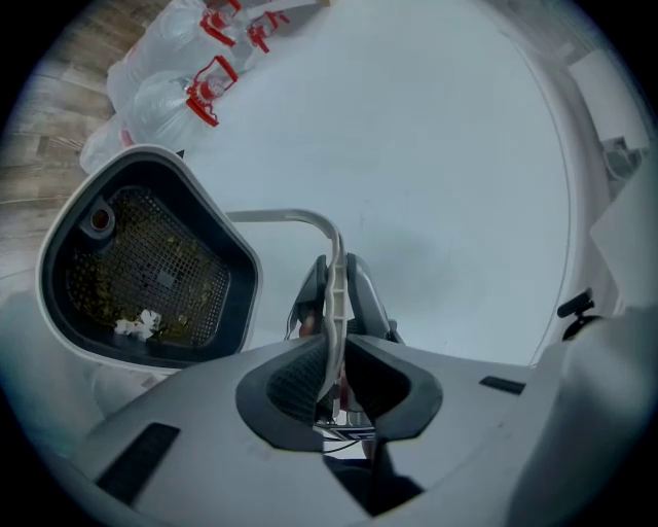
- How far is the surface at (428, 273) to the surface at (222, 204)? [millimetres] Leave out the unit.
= 700
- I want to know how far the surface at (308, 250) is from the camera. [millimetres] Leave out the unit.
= 444
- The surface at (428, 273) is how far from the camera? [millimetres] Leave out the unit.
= 408
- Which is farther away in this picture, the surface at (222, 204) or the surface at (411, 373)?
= surface at (222, 204)
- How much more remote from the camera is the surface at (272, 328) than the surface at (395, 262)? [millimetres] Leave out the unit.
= 75
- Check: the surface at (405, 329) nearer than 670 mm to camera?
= Yes.
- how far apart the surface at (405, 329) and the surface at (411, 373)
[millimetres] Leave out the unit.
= 458
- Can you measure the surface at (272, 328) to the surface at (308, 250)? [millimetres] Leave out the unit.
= 299
